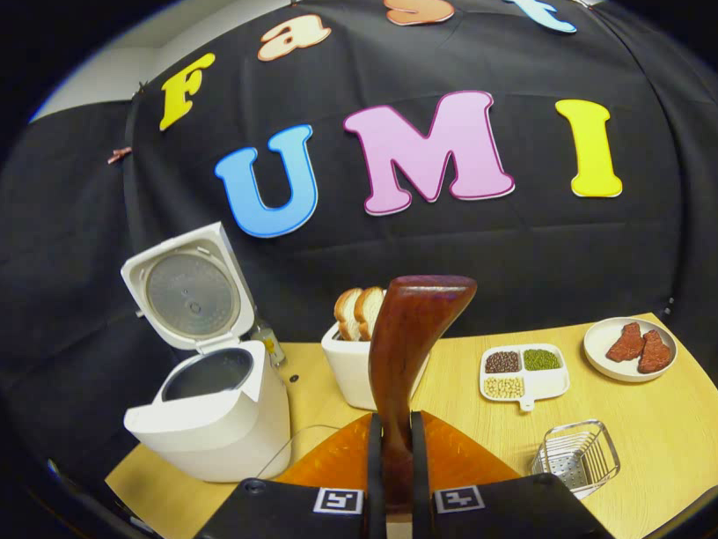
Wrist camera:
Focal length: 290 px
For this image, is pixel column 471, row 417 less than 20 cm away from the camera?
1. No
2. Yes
1
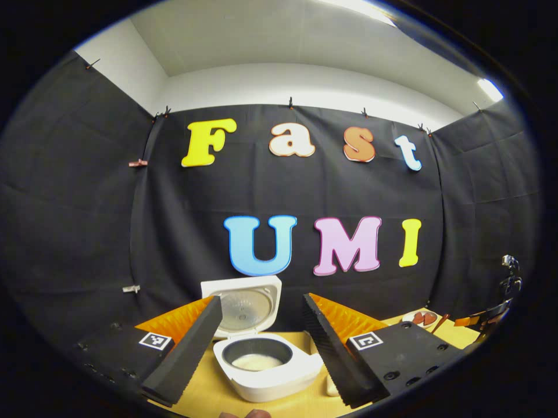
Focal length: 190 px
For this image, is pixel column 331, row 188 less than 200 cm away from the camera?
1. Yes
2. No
1
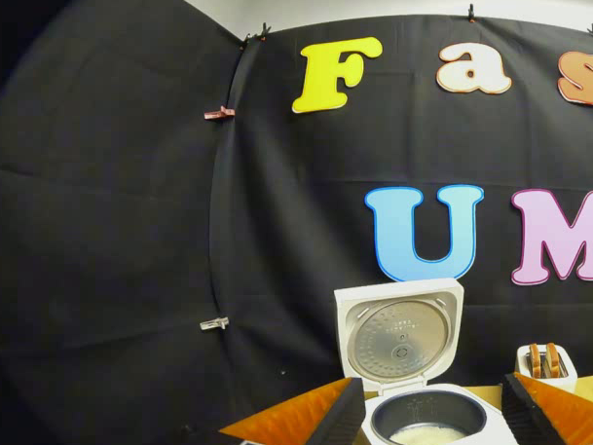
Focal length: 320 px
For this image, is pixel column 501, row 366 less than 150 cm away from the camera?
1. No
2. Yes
2
